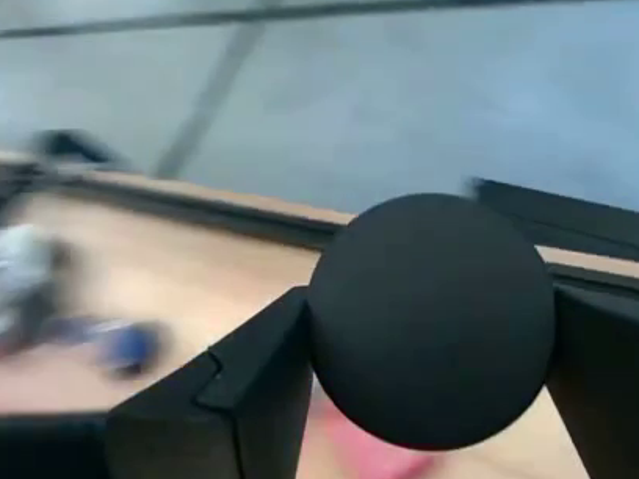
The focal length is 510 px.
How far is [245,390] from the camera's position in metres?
0.066

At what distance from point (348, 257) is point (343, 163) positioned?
1498mm

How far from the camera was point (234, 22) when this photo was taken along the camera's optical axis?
7.327 ft

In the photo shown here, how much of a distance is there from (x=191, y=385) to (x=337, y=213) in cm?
33.3

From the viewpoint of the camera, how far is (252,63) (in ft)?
6.662

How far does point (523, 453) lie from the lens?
0.274m

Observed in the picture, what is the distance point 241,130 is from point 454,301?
6.049 feet

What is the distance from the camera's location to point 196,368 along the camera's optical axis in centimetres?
7.2

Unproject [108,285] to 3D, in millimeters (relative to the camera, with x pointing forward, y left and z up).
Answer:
(500, 193, -42)

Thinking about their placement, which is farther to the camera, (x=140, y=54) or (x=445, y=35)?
(x=140, y=54)

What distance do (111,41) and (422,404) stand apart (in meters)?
2.947

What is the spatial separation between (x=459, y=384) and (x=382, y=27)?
1.883 meters

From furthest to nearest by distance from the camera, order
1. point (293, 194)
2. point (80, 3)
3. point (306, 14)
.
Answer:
1. point (80, 3)
2. point (306, 14)
3. point (293, 194)

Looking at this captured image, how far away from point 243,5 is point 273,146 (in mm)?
902

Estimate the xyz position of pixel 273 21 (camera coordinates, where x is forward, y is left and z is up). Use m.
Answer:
(2.107, 0.187, 0.902)

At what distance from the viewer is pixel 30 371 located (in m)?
0.492

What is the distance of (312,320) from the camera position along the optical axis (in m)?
0.095

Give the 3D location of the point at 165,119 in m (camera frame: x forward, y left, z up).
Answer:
(2.112, 0.611, 0.482)

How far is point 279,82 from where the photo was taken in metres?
1.902

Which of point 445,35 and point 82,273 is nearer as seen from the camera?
point 82,273

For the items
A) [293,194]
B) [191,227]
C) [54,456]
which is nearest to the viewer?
[54,456]

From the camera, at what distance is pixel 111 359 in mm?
416

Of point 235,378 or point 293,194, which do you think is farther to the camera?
point 293,194
